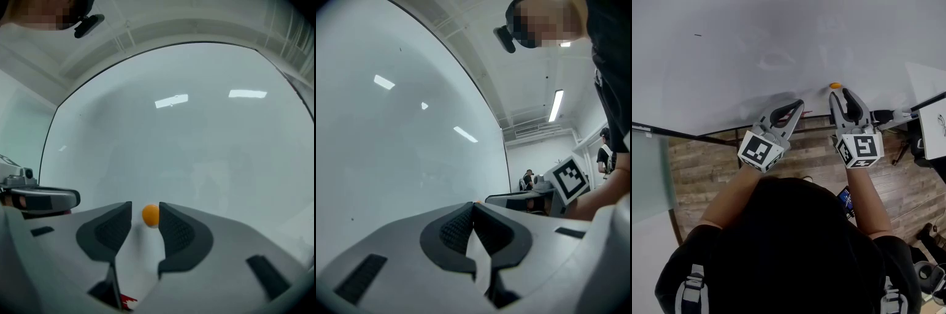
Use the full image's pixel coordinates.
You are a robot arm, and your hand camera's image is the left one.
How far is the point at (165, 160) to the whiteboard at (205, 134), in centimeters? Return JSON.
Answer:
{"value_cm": 7.9}
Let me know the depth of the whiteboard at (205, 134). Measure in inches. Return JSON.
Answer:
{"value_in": 5.8}
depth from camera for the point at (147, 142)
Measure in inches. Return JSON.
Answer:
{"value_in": 6.5}
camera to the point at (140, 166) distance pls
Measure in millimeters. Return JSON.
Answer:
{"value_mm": 160}
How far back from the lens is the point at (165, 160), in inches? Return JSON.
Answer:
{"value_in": 6.0}
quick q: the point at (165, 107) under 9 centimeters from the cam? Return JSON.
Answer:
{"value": false}
